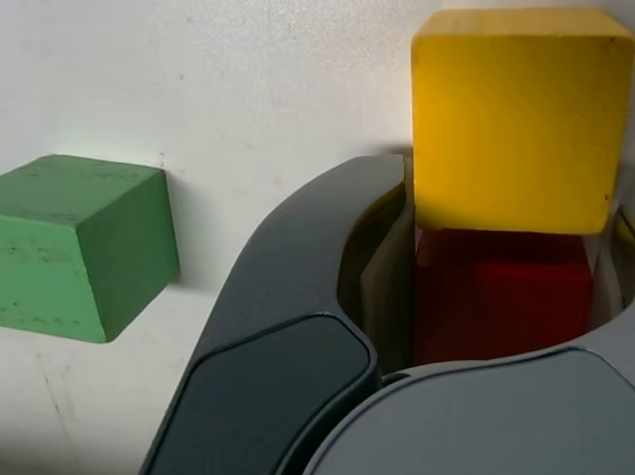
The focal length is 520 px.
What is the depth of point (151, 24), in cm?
14.1
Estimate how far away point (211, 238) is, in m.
0.174
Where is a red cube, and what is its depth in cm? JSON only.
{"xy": [498, 294], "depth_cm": 11.5}
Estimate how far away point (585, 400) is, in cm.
6.0
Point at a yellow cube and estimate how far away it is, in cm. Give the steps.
Position in the image: (522, 90)
Endpoints: (413, 120), (625, 120)
Apparent size = 625 - 413 = 212 px
True size ≈ 3.8 cm
Distance = focal length × true size / apparent size = 520 × 3.8 / 212 = 9.3 cm
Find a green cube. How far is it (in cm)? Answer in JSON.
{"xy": [75, 231], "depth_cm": 13.3}
